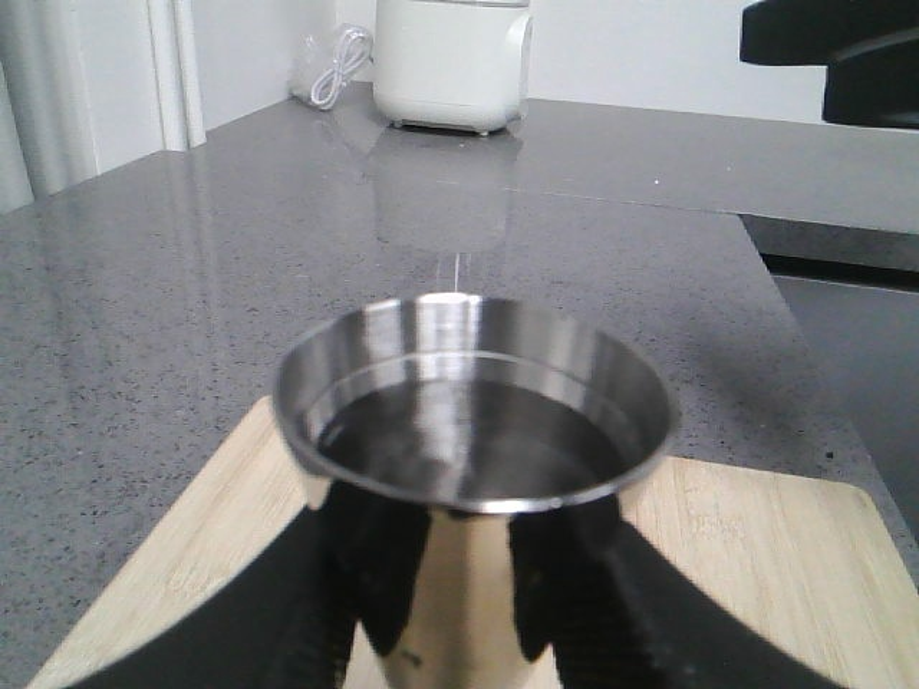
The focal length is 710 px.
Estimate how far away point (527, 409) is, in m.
0.11
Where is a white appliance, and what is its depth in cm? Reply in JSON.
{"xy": [451, 58], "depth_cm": 91.4}
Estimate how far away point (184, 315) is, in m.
0.45
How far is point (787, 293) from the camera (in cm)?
76.5
